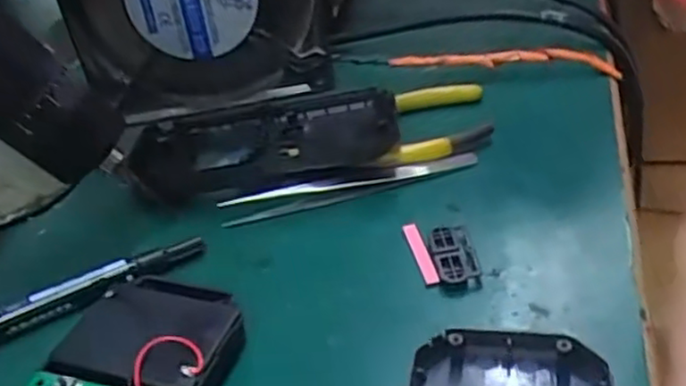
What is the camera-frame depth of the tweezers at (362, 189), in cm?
28.1
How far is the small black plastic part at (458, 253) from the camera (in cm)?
24.4
